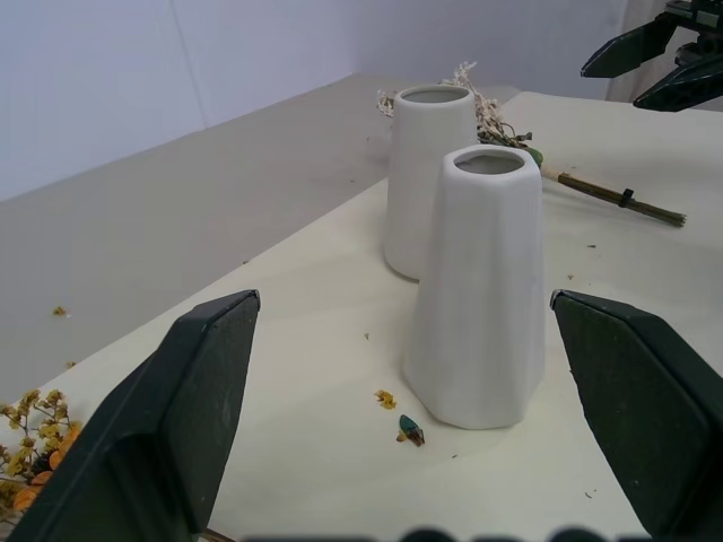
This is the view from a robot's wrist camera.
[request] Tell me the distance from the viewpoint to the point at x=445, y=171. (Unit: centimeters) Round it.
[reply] 19 cm
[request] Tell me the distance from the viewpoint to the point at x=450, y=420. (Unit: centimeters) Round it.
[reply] 24 cm
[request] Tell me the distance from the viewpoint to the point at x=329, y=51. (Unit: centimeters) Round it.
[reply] 88 cm
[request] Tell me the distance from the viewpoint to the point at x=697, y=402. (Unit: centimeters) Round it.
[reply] 6 cm
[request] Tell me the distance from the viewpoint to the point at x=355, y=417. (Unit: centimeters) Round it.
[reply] 26 cm
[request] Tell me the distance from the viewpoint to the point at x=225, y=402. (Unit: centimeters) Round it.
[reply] 8 cm
